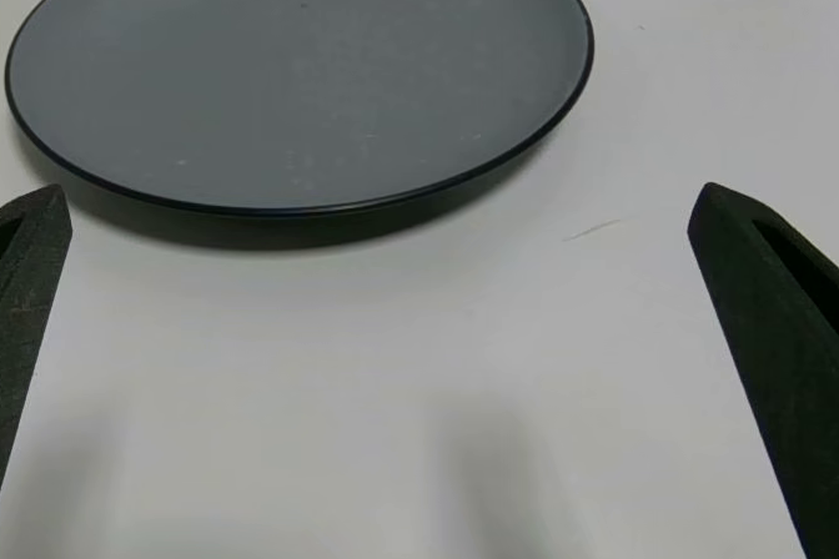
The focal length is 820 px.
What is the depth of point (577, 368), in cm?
21.6
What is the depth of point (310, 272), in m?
0.248
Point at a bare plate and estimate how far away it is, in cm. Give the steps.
Location: (304, 60)
Edge pixels: (8, 61), (589, 61)
Size in the image = 589 − 8 = 581 px
Real size ≈ 21.5 cm
Distance = focal length × real size / size in the image = 820 × 21.5 / 581 = 30.3 cm
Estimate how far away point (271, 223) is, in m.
0.265
